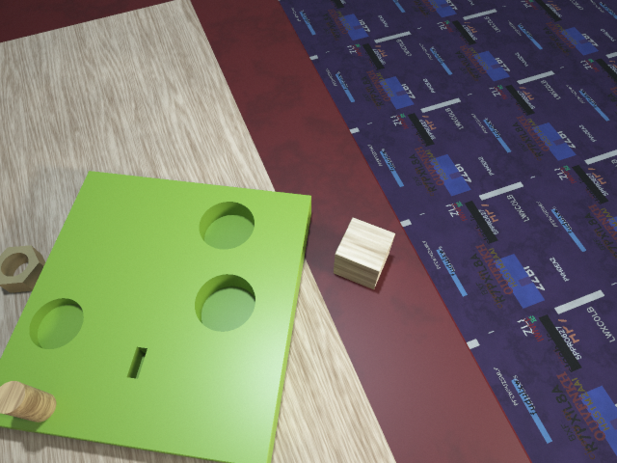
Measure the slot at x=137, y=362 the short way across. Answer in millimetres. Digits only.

8

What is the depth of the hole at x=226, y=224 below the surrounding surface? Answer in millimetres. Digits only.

20

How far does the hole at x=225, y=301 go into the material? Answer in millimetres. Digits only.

23

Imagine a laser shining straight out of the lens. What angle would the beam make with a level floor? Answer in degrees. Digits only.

60

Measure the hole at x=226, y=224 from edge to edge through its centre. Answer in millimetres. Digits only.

44

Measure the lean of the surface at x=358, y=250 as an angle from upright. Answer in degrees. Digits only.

90

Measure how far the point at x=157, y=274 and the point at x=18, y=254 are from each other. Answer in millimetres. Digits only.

120

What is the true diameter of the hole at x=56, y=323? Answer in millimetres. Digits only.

37

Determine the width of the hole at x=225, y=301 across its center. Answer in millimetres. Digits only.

44

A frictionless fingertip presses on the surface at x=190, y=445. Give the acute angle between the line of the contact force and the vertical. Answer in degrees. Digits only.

0

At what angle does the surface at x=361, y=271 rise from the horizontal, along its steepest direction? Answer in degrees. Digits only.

90

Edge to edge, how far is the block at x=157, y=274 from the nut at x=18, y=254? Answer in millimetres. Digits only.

11

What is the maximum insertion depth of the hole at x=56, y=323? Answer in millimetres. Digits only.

11

